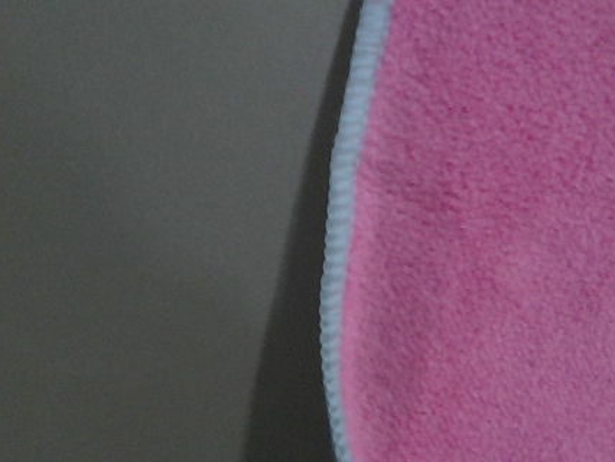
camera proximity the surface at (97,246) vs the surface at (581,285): the surface at (97,246)
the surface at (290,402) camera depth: 154 mm
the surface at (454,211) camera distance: 157 mm
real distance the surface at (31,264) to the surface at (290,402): 63 mm
